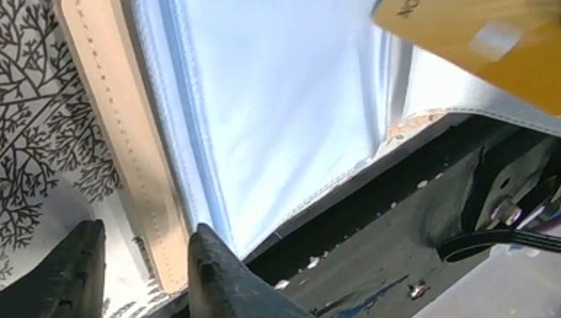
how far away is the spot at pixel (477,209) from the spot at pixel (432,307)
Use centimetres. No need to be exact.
approx 10 cm
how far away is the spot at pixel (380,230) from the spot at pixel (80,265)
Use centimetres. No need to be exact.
approx 17 cm
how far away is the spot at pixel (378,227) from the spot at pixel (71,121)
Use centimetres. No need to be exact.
approx 16 cm
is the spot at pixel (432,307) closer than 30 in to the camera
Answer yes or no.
Yes.
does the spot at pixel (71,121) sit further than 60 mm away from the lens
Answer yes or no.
Yes.
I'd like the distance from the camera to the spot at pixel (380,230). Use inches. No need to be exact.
Around 10 in.
